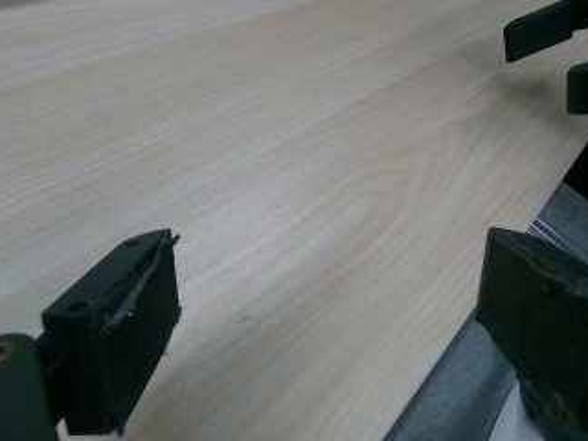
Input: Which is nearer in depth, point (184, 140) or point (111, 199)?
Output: Looks like point (111, 199).
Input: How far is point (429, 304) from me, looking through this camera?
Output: Its depth is about 16.3cm.
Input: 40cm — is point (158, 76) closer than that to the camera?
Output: yes
